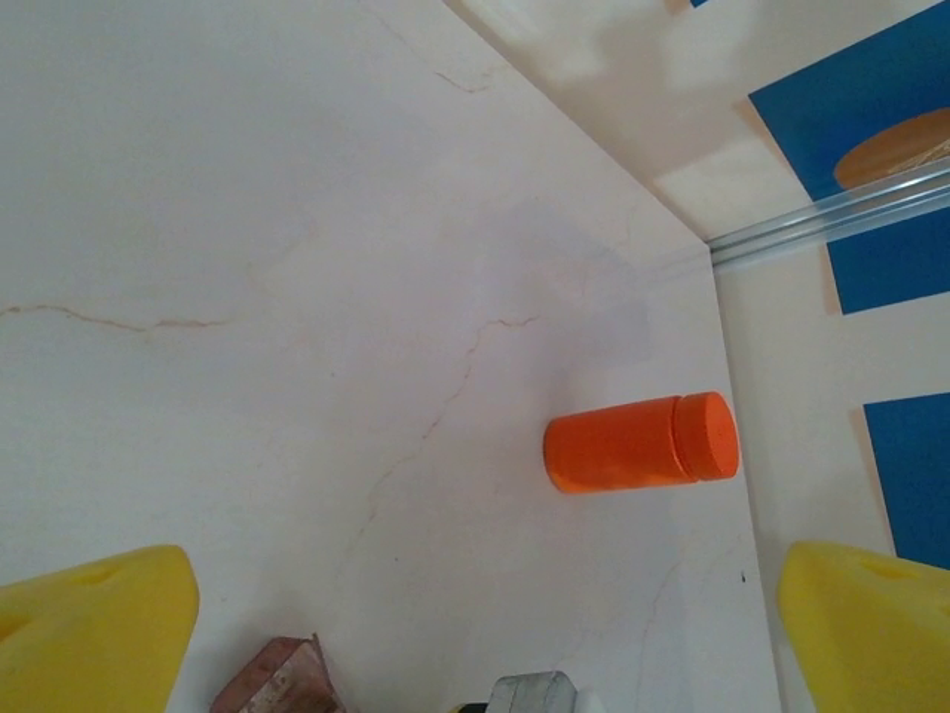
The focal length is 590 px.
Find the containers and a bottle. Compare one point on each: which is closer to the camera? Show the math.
Containers: at (275, 678), depth ~ 19.4 cm
Bottle: at (639, 443), depth ~ 34.0 cm
Comparison: 19.4 < 34.0
Closer: containers
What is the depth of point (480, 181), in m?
0.40
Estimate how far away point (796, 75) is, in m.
0.51
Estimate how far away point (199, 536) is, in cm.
21.0
